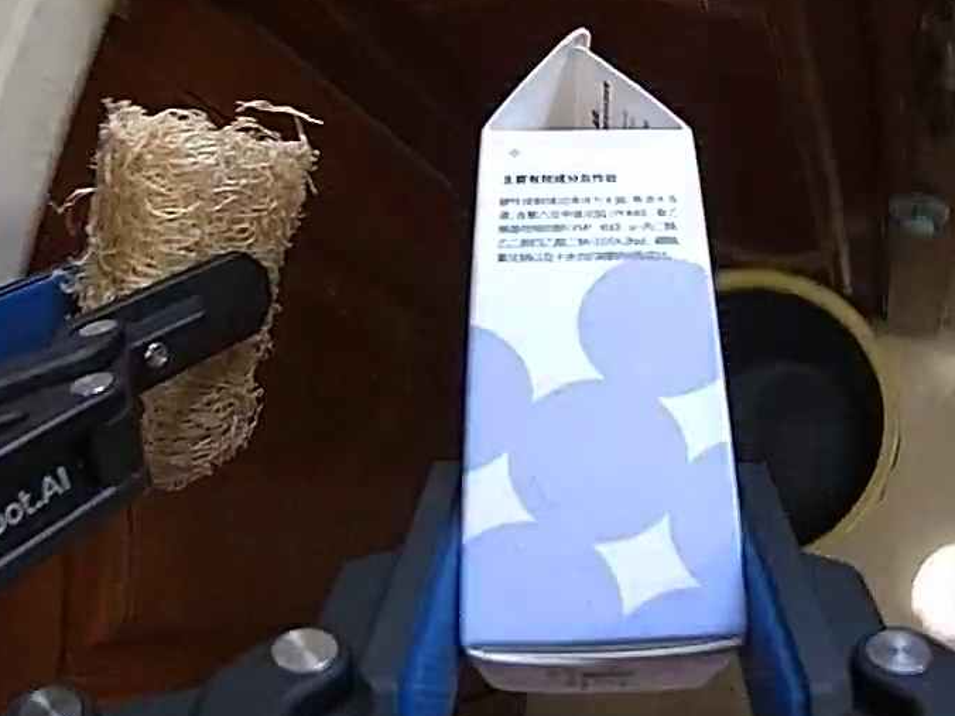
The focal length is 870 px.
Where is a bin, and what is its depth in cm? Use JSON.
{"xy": [808, 404], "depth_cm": 85.4}
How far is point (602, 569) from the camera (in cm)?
10.2
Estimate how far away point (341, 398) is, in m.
0.519
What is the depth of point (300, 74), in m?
0.455
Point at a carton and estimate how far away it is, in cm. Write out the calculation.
Position in the image: (595, 393)
Opposite edges: (467, 364), (722, 356)
Apparent size = sqrt((722 - 467)^2 + (364 - 356)^2) = 255 px
Real size ≈ 3.5 cm
Distance from the camera = focal length * real size / apparent size = 870 * 3.5 / 255 = 11.9 cm
